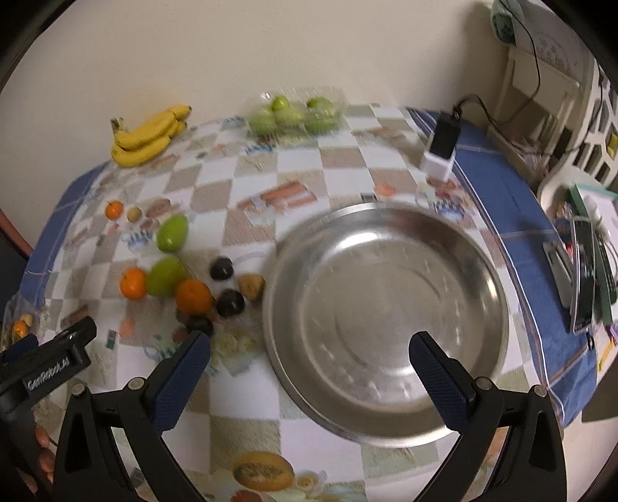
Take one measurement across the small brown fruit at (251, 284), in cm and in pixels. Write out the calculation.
True size: about 2.6 cm
Edges: (251, 273), (251, 301)
Size in pixels = 301 - 273 = 28 px
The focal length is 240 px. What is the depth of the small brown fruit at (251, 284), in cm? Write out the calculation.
Depth = focal length * true size / size in pixels = 240 * 2.6 / 28 = 22.3 cm
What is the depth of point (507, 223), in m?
0.26
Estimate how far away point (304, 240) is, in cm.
22.8
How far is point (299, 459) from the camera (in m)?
0.15
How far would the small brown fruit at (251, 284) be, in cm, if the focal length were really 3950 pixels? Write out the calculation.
Depth = focal length * true size / size in pixels = 3950 * 2.6 / 28 = 366.8 cm
